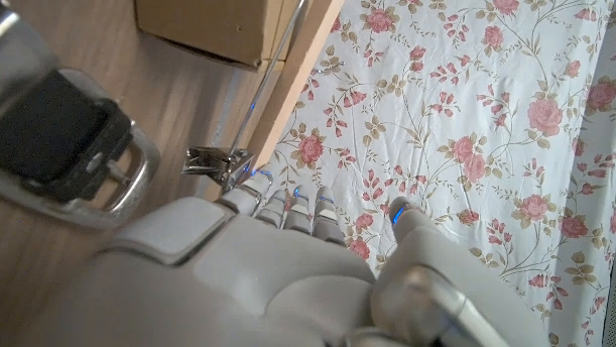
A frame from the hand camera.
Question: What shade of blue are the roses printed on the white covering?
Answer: The roses aren't blue; they are pinkish red.

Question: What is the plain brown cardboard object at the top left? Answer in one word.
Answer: Box

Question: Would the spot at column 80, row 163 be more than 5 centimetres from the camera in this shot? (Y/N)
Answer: Y

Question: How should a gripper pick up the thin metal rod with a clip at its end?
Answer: Gently, gripping along the rod

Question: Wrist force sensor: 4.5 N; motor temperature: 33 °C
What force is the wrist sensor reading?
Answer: 4.5 N

